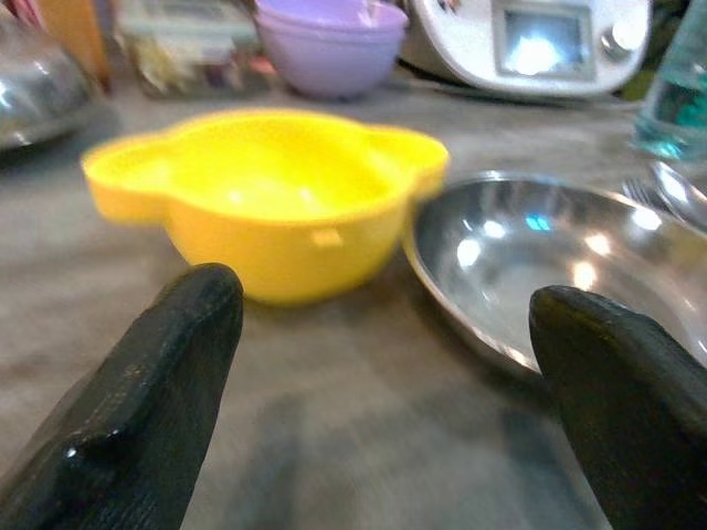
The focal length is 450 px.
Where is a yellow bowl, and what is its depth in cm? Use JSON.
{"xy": [293, 198], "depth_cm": 22.8}
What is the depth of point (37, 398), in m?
0.15
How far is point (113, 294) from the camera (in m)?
0.19
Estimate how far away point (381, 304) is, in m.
0.20
